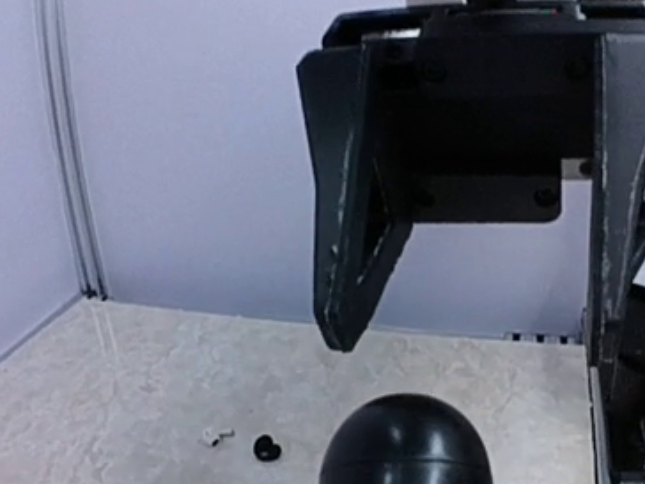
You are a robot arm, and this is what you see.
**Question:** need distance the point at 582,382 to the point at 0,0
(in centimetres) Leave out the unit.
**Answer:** 86.6

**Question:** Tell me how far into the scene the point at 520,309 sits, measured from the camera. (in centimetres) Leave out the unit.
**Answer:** 76.8

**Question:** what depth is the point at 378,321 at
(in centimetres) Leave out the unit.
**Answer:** 83.6

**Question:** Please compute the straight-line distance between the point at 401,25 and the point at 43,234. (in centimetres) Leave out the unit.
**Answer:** 82.1

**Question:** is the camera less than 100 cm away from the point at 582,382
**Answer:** yes

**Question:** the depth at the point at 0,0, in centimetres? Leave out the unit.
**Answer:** 73.6

